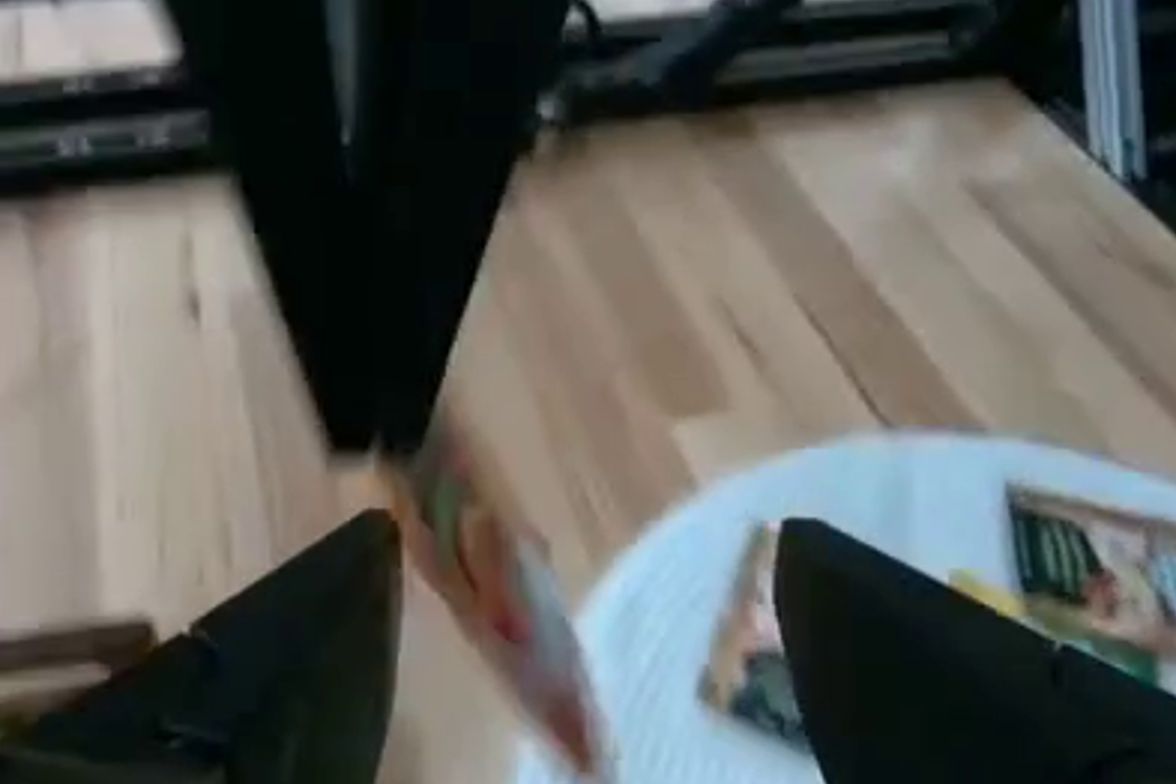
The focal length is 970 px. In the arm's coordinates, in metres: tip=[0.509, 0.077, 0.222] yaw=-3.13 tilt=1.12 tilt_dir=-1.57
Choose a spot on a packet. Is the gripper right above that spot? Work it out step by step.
Packet: pixel (504, 608)
Going straight down, the gripper lands: below the image
Error right in the image ~ -0.012 m
Error up in the image ~ 0.003 m
Image right, in the arm's axes = (cos(yaw), sin(yaw)) = (cos(-3.13), sin(-3.13)) = (-1.000, -0.012)
Image up, in the arm's axes = (-sin(yaw), cos(yaw)) = (0.012, -1.000)
Move = error right * image right + error up * image up = -0.012 * (-1.000, -0.012) + 0.003 * (0.012, -1.000) = (0.012, -0.003) m
New position = tip + move = (0.509, 0.077) + (0.012, -0.003) = (0.521, 0.074) m
Distance to move = sqrt(0.012**2 + (-0.003)**2) = 0.012 m
Lined up (within 0.02 m)? 0.012 < 0.02, so yes
